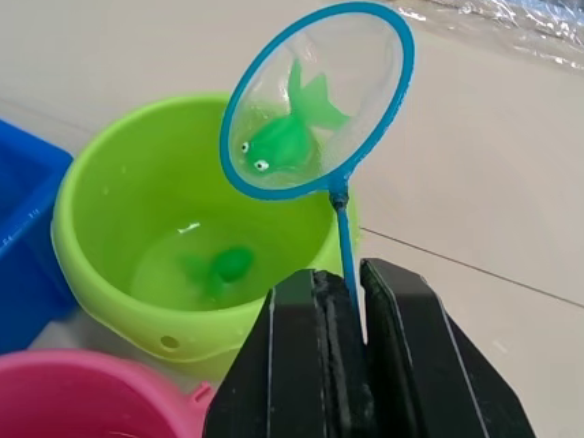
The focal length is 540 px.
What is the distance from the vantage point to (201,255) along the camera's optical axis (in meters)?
0.265

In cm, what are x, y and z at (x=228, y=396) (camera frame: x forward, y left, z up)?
(6.4, 0.8, -2.1)

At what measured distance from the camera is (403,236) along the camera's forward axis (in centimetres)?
29.8

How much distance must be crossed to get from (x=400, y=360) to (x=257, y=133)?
133 millimetres

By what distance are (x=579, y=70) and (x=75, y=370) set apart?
393mm

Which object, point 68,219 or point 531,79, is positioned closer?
point 68,219

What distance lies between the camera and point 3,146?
24.0cm

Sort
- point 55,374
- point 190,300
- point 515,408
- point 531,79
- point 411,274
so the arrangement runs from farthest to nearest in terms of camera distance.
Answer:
point 531,79 > point 190,300 > point 55,374 > point 411,274 > point 515,408

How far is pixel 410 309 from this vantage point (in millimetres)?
71

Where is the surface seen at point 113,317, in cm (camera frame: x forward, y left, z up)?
(18.3, 6.0, -3.3)

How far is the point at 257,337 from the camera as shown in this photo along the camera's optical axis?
0.071 meters

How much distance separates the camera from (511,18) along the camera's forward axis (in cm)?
41.6

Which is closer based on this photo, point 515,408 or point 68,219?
point 515,408

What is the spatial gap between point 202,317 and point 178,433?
42 mm

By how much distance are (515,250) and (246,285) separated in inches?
6.12

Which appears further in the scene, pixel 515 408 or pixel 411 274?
pixel 411 274

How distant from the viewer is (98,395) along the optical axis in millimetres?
163

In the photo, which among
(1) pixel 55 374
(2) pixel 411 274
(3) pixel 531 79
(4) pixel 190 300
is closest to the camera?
(2) pixel 411 274

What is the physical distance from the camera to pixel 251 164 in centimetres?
18.1

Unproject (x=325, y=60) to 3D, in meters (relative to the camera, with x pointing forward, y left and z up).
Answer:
(0.177, -0.011, 0.052)

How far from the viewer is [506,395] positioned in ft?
0.199

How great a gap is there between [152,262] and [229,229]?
0.134ft
